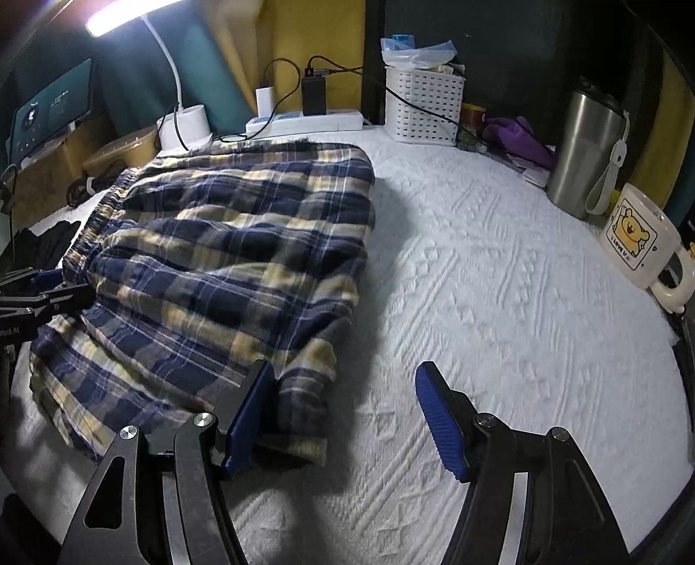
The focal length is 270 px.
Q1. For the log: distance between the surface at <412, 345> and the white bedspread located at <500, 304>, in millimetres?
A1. 70 millimetres

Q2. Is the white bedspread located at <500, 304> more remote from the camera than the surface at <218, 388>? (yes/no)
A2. Yes

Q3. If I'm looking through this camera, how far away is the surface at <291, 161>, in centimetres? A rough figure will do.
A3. 20 centimetres

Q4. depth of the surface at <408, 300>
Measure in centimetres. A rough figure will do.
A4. 16 centimetres

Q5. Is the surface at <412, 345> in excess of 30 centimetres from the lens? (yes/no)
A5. No

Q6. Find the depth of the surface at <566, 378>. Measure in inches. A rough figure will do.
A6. 5 inches

